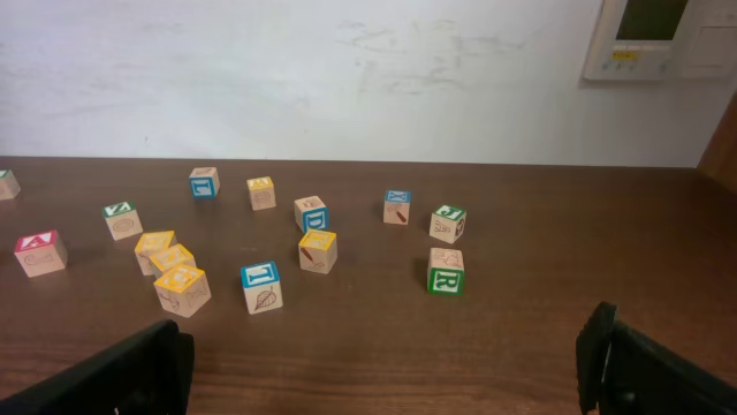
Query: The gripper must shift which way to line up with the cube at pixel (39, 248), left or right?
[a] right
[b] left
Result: b
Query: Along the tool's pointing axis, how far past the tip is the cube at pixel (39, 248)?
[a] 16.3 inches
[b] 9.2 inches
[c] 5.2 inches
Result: b
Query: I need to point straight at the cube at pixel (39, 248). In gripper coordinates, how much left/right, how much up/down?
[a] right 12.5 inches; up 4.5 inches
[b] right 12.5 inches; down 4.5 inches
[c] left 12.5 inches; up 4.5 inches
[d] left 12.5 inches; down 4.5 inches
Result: d
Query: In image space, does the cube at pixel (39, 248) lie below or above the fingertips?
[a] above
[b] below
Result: a
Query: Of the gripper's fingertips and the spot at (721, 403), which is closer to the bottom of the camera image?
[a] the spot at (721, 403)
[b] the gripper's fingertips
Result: a
